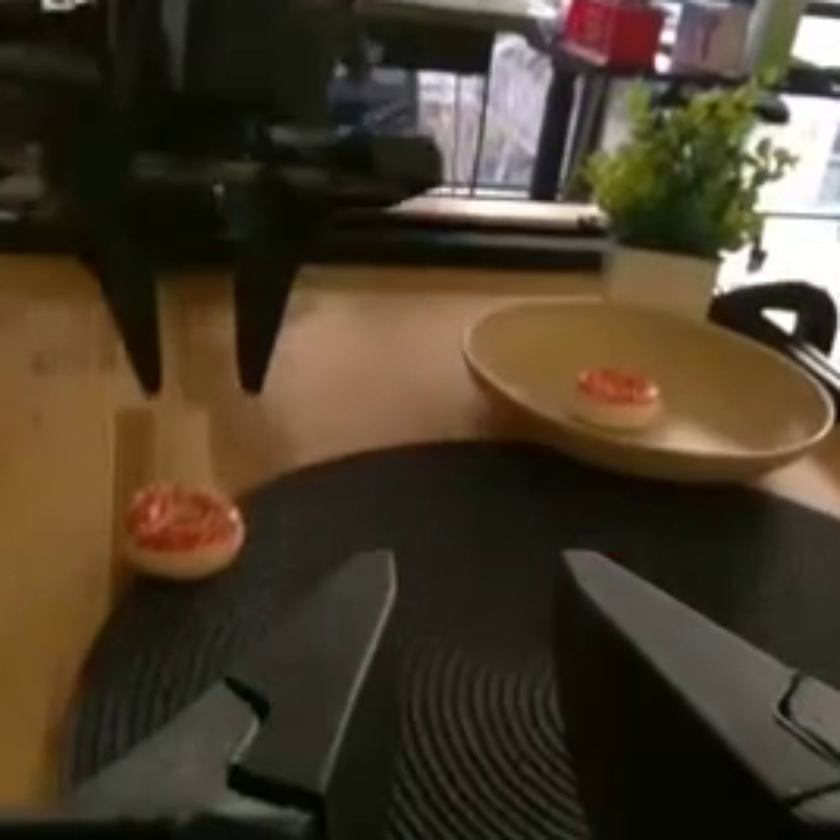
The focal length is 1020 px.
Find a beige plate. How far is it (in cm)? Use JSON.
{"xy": [747, 412], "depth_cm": 55.9}
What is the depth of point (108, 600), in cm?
38.1
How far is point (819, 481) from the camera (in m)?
0.531
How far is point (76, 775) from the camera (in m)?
0.305
